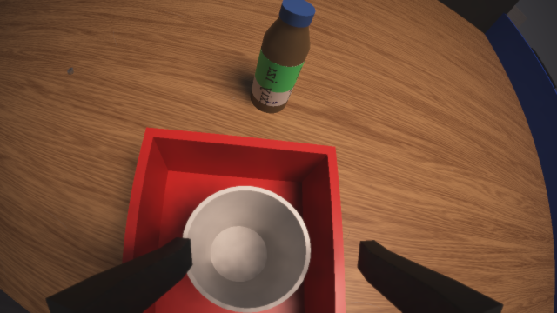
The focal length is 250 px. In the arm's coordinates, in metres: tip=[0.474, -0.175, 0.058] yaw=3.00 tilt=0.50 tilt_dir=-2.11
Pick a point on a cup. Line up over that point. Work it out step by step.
Cup: at (247, 249)
Where the gripper would land: (254, 260)
Gap right in the picture ≈ -0.007 m
Gap up in the picture ≈ 0.010 m
Picture right, in the arm's axes = (cos(yaw), sin(yaw)) = (cos(3.00), sin(3.00)) = (-0.990, 0.141)
Picture up, in the arm's axes = (-sin(yaw), cos(yaw)) = (-0.141, -0.990)
Move = gap right · picture right + gap up · picture up = -0.007 · (-0.990, 0.141) + 0.010 · (-0.141, -0.990) = (0.006, -0.011) m
New position = tip + move = (0.474, -0.175) + (0.006, -0.011) = (0.480, -0.186) m
Length of the move = √(0.006² + (-0.011)²) = 0.013 m
Lined up already (within 0.02 m)? 0.013 < 0.02, so yes
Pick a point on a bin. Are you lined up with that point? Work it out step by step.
Bin: at (223, 164)
Where the gripper would land: (254, 260)
Gap right in the picture ≈ -0.035 m
Gap up in the picture ≈ 0.083 m
Picture right, in the arm's axes = (cos(yaw), sin(yaw)) = (cos(3.00), sin(3.00)) = (-0.990, 0.141)
Picture up, in the arm's axes = (-sin(yaw), cos(yaw)) = (-0.141, -0.990)
Move = gap right · picture right + gap up · picture up = -0.035 · (-0.990, 0.141) + 0.083 · (-0.141, -0.990) = (0.023, -0.087) m
New position = tip + move = (0.474, -0.175) + (0.023, -0.087) = (0.497, -0.262) m
Length of the move = √(0.023² + (-0.087)²) = 0.090 m
Lined up (within 0.02 m)? 0.090 ≥ 0.02, so no
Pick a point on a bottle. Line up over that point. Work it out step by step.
Bottle: at (282, 56)
Where the gripper would land: (254, 260)
Gap right in the picture ≈ 0.006 m
Gap up in the picture ≈ 0.171 m
Picture right, in the arm's axes = (cos(yaw), sin(yaw)) = (cos(3.00), sin(3.00)) = (-0.990, 0.141)
Picture up, in the arm's axes = (-sin(yaw), cos(yaw)) = (-0.141, -0.990)
Move = gap right · picture right + gap up · picture up = 0.006 · (-0.990, 0.141) + 0.171 · (-0.141, -0.990) = (-0.030, -0.168) m
New position = tip + move = (0.474, -0.175) + (-0.030, -0.168) = (0.444, -0.343) m
Length of the move = √((-0.030)² + (-0.168)²) = 0.171 m
Lined up already (within 0.02 m)? 0.171 ≥ 0.02, so no
